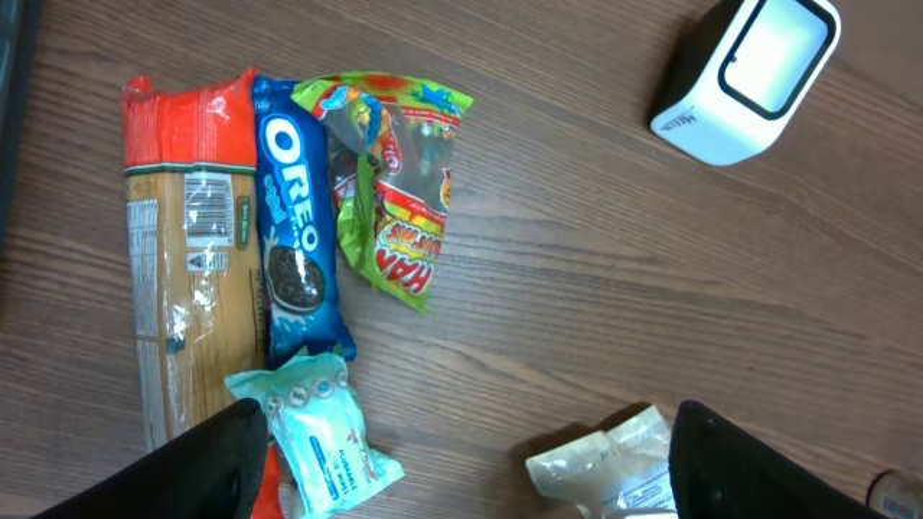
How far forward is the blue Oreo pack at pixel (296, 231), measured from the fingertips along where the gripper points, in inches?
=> About 8.2 inches.
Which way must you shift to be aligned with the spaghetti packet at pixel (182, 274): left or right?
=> Left for the spaghetti packet at pixel (182, 274).
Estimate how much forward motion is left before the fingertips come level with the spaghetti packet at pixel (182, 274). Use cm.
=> Estimated 17.0 centimeters.
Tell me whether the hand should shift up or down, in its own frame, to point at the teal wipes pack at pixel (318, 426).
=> In the gripper's own frame, pointing straight at the teal wipes pack at pixel (318, 426) requires the gripper to move down.
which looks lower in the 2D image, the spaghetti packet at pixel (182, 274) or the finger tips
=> In the 2D image, the finger tips appear lower than the spaghetti packet at pixel (182, 274).
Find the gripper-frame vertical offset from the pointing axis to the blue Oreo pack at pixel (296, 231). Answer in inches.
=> The TCP, moving up or down in gripper coordinates to center on the blue Oreo pack at pixel (296, 231), needs to go 1.7 inches down.
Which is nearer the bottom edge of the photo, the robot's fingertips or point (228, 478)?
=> Point (228, 478) is closer to the bottom edge than the robot's fingertips.
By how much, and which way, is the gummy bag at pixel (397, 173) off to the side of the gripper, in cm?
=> I'd say 3.9 centimeters left.
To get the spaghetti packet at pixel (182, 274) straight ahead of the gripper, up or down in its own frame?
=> In gripper coordinates, pointing straight at the spaghetti packet at pixel (182, 274) requires the gripper to move down.
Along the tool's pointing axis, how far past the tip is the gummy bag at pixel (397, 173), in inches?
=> The gummy bag at pixel (397, 173) is 8.0 inches ahead.
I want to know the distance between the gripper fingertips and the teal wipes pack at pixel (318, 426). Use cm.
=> approx 22.8 centimeters
